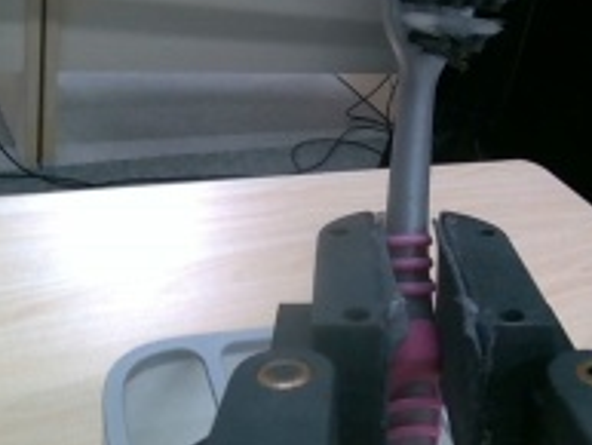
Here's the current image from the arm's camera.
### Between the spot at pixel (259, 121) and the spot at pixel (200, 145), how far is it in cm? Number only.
22.0

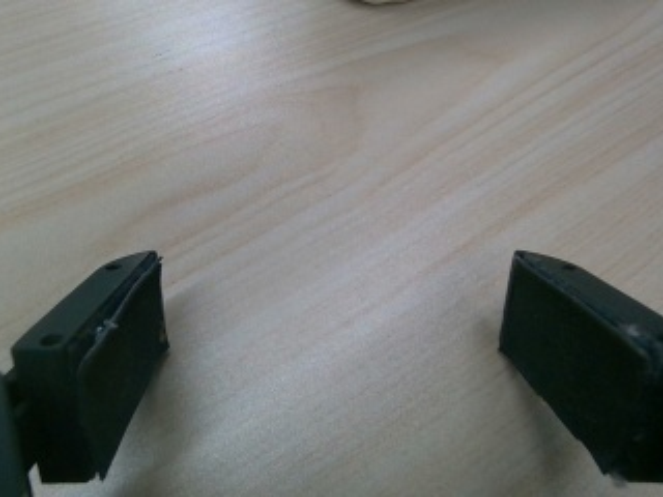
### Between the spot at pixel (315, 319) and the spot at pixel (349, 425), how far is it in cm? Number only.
2.5

